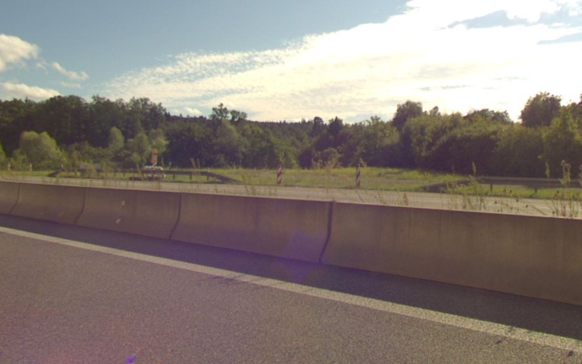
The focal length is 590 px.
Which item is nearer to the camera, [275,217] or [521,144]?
[275,217]

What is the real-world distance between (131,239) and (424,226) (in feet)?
19.4

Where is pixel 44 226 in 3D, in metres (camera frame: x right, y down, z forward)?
(-5.37, 0.92, 13.42)

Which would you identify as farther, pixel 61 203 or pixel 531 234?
pixel 61 203

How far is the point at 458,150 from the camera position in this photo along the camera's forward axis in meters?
46.3

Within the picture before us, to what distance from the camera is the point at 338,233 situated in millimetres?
7993

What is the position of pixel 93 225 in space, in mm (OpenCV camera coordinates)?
(-3976, 842, 12343)

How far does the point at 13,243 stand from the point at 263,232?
15.7ft

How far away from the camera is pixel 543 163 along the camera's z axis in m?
39.7

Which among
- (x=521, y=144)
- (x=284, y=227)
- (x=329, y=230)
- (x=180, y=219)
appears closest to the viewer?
(x=329, y=230)

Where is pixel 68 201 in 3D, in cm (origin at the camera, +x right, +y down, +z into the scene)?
(-492, 41, 1354)

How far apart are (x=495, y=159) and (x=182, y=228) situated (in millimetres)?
36510

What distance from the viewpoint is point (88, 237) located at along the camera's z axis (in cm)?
1142

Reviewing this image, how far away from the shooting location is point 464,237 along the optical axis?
672cm

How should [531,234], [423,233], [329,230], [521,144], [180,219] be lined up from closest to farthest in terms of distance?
[531,234] → [423,233] → [329,230] → [180,219] → [521,144]

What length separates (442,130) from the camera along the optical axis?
177 feet

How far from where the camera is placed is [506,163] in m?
40.4

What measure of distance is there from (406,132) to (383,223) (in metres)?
52.1

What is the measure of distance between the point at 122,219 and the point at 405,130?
49136 millimetres

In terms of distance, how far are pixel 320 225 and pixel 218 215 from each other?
2261mm

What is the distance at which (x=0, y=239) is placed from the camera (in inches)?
449

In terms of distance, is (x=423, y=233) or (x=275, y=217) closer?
(x=423, y=233)

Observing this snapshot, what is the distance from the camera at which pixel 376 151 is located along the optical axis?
68.7 metres
